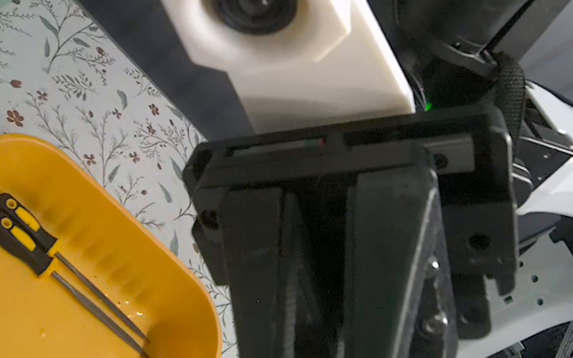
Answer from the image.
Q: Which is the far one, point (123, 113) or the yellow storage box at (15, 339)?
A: Point (123, 113)
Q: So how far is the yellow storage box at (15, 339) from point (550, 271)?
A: Approximately 43.4 centimetres
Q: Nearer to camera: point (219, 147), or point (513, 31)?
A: Point (219, 147)
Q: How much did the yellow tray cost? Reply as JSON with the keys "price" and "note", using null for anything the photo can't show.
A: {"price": null, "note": "The photo can't show what the tray cost."}
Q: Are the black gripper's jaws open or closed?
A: At least partly open
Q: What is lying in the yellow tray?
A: Two screwdrivers
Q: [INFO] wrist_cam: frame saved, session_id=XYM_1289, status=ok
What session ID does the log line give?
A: The session ID in the log line is XYM_1289.
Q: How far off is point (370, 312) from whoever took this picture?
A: Approximately 11.3 centimetres
